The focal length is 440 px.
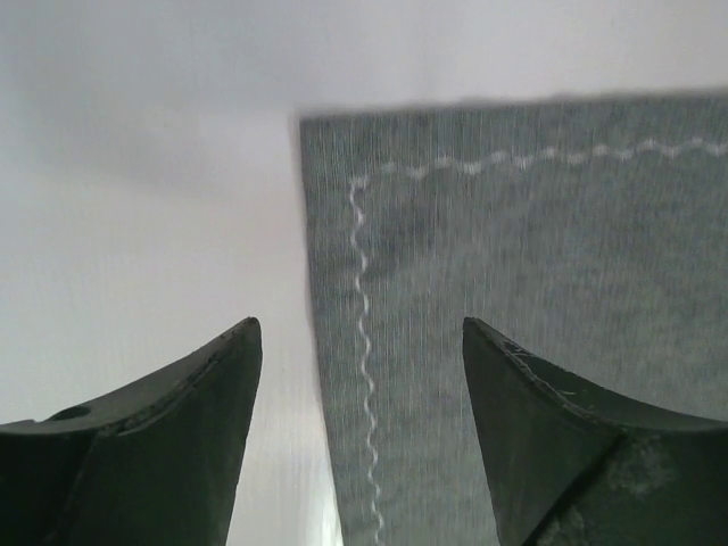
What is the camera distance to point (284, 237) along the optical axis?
7.27 inches

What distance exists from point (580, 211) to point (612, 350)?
7.8 centimetres

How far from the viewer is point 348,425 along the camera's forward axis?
217 mm

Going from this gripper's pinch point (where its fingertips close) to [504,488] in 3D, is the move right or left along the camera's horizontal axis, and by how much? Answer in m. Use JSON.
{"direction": "right", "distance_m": 0.035}

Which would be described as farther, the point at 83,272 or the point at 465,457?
the point at 465,457

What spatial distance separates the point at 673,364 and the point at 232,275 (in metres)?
0.230

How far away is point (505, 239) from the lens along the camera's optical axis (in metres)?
0.198

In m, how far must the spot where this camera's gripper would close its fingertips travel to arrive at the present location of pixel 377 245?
0.052

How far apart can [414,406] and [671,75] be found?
0.613 ft

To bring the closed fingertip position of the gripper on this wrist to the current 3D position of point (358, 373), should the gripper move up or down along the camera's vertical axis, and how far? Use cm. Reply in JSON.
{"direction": "down", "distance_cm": 2.8}

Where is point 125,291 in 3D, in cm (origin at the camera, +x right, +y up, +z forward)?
(-10.1, -0.7, 18.3)

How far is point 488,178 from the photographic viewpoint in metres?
0.188

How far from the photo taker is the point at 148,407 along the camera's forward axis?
77mm

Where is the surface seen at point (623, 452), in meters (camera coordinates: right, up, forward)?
(0.033, -0.023, 0.057)

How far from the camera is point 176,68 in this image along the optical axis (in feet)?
0.528

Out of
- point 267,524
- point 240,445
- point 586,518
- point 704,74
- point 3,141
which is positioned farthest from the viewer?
point 267,524

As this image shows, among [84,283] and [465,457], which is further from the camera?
[465,457]

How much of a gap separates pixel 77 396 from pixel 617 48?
0.902 feet

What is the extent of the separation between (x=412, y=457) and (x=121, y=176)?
0.614 feet

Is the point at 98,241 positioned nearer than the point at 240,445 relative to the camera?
No

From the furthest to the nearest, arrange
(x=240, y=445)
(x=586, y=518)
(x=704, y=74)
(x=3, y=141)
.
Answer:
(x=704, y=74)
(x=3, y=141)
(x=240, y=445)
(x=586, y=518)

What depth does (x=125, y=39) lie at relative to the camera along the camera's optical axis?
15.6cm

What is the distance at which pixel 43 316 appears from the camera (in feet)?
0.597

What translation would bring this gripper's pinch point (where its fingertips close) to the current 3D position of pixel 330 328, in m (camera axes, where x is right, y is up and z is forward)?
(-0.014, -0.006, 0.050)

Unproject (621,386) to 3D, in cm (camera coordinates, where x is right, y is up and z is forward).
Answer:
(13.4, -5.9, 23.2)

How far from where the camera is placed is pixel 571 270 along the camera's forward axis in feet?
0.678

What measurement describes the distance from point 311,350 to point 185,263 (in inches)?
2.61
